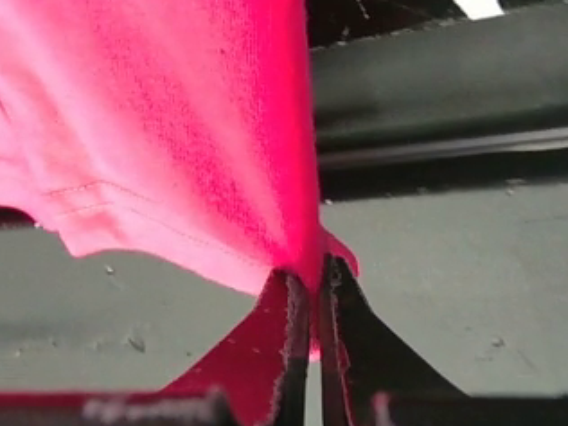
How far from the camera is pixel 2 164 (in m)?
0.21

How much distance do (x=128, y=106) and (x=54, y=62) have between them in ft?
0.07

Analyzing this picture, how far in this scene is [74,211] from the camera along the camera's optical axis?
207 mm

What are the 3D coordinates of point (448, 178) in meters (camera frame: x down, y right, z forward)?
(-0.009, 0.042, 0.176)

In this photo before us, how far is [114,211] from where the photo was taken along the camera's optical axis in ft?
0.64

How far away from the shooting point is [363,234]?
194 mm

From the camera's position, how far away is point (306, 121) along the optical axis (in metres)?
0.14

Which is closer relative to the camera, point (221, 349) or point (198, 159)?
point (221, 349)

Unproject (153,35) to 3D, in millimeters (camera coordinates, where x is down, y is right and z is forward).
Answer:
(-39, -28, 153)

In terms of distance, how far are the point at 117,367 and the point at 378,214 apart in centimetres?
14.5

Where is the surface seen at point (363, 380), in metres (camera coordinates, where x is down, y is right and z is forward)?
(0.020, 0.010, 0.084)

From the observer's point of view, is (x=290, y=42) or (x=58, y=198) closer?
(x=290, y=42)

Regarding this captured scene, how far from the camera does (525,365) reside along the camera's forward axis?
20.4 centimetres

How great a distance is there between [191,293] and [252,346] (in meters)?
0.14

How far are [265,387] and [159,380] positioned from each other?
20.5 cm

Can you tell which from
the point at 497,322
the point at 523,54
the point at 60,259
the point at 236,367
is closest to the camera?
the point at 236,367

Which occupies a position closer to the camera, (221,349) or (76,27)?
(221,349)

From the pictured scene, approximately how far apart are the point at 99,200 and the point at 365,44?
0.279 ft

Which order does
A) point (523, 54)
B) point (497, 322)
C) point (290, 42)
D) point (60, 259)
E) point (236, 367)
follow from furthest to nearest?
point (60, 259) → point (497, 322) → point (523, 54) → point (290, 42) → point (236, 367)

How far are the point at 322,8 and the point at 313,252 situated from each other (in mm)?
56

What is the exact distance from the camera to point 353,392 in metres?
0.08

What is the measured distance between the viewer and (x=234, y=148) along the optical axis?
0.492 ft

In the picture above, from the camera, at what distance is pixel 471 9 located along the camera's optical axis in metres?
0.14
